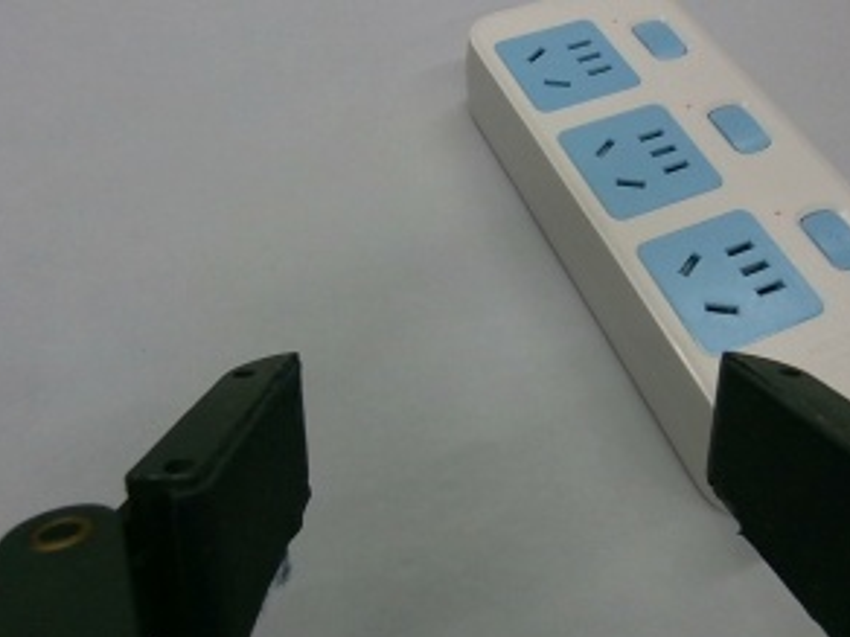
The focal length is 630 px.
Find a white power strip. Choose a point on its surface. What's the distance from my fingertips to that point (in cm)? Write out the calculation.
Where the fingertips would meet: pixel (514, 391), depth ~ 11.4 cm
White power strip: pixel (729, 251), depth ~ 15.5 cm
Forward = object depth - fingertip depth = 15.5 - 11.4 = 4.1 cm
Right of the fingertips ~ 5.6 cm
Down from the fingertips ~ -3.2 cm
Distance = sqrt(forward**2 + right**2 + down**2) = sqrt(4.1**2 + 5.6**2 + (-3.2)**2) = 7.6 cm
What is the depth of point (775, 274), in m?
0.152
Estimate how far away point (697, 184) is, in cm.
16.5
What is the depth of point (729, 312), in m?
0.146
